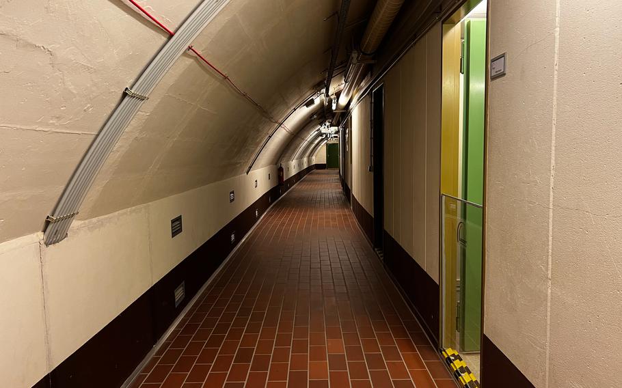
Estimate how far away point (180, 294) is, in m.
4.309
